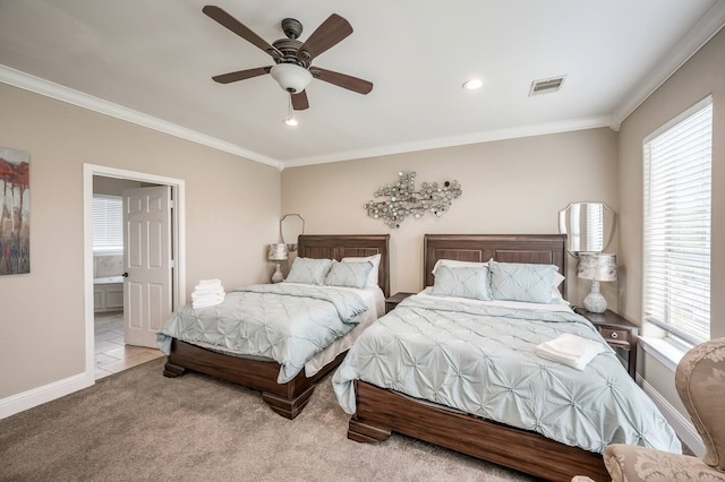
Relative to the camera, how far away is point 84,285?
2678mm

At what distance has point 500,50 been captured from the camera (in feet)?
6.52

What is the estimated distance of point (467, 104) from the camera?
111 inches

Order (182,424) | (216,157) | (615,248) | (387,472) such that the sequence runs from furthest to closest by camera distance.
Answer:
(216,157) → (615,248) → (182,424) → (387,472)

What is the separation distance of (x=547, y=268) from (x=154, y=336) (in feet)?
15.0

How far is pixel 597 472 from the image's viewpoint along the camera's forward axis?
1.44 meters

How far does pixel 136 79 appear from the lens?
237cm

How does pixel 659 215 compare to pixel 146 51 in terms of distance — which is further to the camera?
pixel 659 215

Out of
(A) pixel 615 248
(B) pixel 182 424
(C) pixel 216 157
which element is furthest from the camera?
(C) pixel 216 157

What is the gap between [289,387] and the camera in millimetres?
2268

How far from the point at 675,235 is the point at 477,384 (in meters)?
1.94

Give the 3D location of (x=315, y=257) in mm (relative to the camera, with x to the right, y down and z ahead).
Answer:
(-750, 262, 4629)

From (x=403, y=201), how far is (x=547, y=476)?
3.12 metres

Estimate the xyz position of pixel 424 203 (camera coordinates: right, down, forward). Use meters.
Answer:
(0.84, -0.51, 3.94)

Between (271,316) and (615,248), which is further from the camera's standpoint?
(615,248)

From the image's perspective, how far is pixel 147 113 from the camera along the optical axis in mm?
3049

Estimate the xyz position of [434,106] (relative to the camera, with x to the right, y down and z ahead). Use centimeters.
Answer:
(72, -133, 288)

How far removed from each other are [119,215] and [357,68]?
6165mm

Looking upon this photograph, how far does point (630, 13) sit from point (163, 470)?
3801mm

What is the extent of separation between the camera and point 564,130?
326 cm

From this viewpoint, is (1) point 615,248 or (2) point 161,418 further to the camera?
(1) point 615,248

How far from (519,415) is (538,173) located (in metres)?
2.80

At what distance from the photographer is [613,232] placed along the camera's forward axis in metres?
3.09
